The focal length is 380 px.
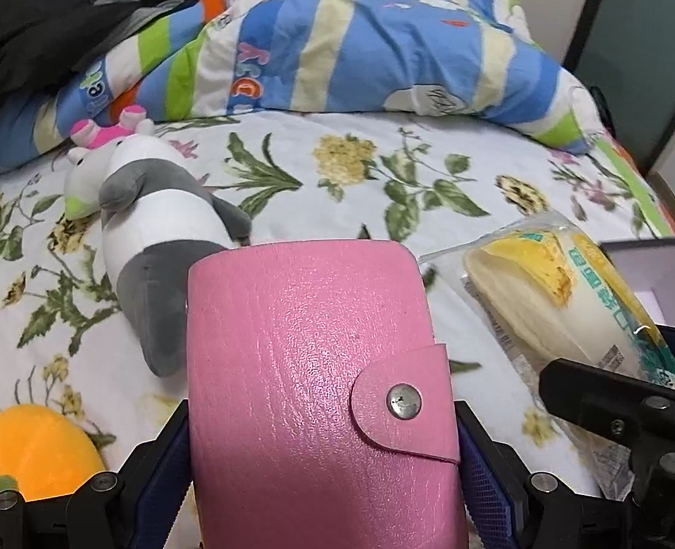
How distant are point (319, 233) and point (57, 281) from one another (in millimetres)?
310

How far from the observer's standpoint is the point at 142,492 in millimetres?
65

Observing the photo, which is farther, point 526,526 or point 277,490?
point 277,490

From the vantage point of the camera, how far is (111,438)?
10.13 inches

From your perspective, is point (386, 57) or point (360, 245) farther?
point (386, 57)

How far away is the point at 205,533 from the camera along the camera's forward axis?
0.078m

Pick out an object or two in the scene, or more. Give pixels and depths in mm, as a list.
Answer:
- pink snap wallet [323,415]: 89 mm
- striped blue quilt [358,34]: 440 mm

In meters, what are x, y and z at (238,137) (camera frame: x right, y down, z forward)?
(-0.137, -0.194, 0.494)

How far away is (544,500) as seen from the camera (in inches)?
2.44

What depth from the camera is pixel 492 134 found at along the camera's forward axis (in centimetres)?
53.9

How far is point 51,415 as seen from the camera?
21.4 centimetres

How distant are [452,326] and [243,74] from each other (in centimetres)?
44.3

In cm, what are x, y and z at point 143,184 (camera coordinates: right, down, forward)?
(-16.3, -7.9, 28.4)

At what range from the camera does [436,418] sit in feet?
0.299

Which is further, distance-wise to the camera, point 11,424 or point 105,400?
point 105,400

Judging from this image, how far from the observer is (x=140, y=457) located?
76 millimetres

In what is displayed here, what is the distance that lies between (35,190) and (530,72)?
770 mm

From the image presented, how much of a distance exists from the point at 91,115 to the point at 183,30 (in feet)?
0.632
